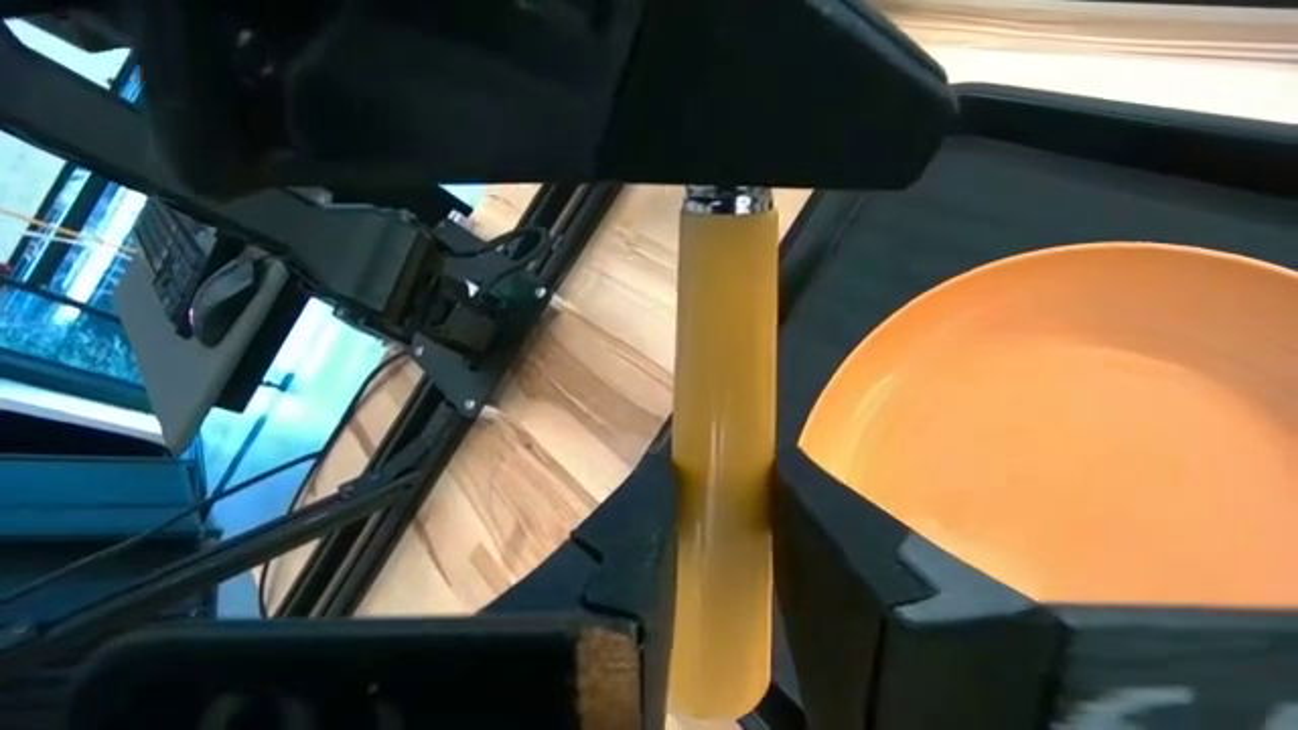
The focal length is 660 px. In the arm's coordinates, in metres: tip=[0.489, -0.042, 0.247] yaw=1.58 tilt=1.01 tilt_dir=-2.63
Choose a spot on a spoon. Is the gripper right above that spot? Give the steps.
Spoon: at (725, 467)
Spot straight below the gripper: (724, 477)
Gap right in the image: about 0.007 m
Gap up in the image: about -0.002 m
Image right, in the arm's axes = (cos(yaw), sin(yaw)) = (cos(1.58), sin(1.58)) = (-0.009, 1.000)
Image up, in the arm's axes = (-sin(yaw), cos(yaw)) = (-1.000, -0.009)
Move = gap right * image right + gap up * image up = 0.007 * (-0.009, 1.000) + (-0.002) * (-1.000, -0.009) = (0.002, 0.007) m
Goal = tip + move = (0.489, -0.042) + (0.002, 0.007) = (0.491, -0.035) m
Length of the move = sqrt(0.002^2 + 0.007^2) = 0.007 m
Lined up (within 0.02 m)? 0.007 < 0.02, so yes
